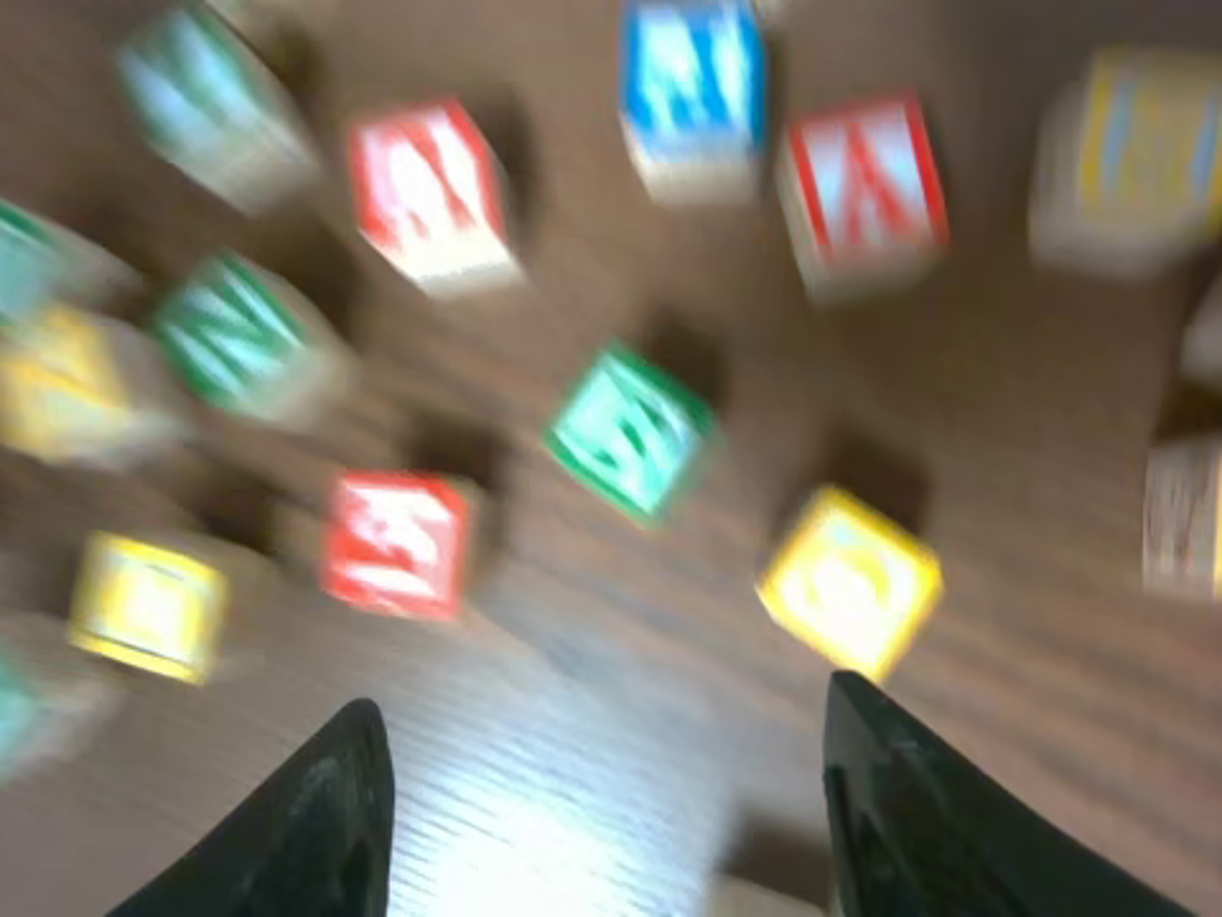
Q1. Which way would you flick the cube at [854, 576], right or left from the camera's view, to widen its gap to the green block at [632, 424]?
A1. right

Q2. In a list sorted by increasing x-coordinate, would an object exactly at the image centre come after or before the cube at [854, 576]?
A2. before

